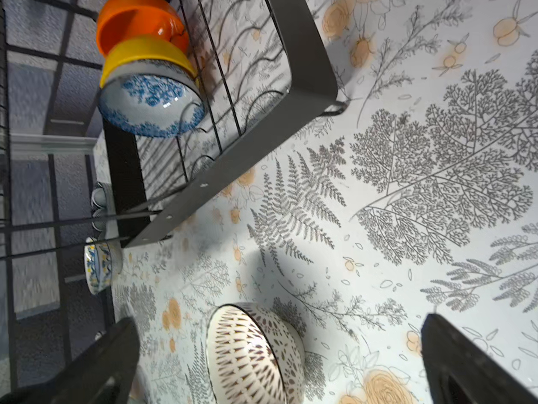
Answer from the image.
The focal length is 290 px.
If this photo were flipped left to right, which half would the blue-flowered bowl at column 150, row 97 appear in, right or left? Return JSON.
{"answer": "right"}
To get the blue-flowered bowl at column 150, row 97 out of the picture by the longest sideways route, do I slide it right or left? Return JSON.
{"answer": "right"}
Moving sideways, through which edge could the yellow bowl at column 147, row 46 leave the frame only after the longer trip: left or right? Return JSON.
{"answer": "right"}
